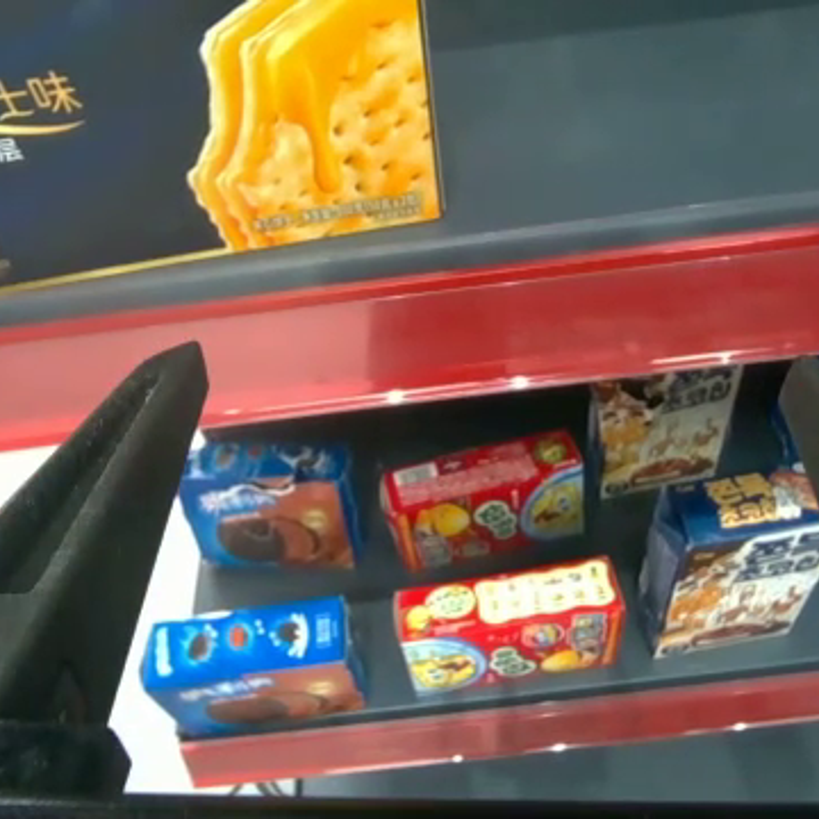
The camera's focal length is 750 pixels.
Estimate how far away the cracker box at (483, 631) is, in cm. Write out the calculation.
Actual size: about 14.0 cm
Endpoints: (402, 645), (621, 608)
Size in pixels = sqrt((621 - 402)^2 + (645 - 608)^2) = 222 px
Distance from the camera = focal length * actual size / size in pixels = 750 * 14.0 / 222 = 47.3 cm
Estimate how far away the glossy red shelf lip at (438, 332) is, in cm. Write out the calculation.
Actual size: about 4.0 cm
Endpoints: (431, 273), (446, 397)
Size in pixels = sqrt((446 - 431)^2 + (397 - 273)^2) = 125 px
Distance from the camera = focal length * actual size / size in pixels = 750 * 4.0 / 125 = 24.0 cm
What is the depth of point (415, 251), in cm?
22.8
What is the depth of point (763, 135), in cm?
25.0
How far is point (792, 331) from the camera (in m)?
0.235
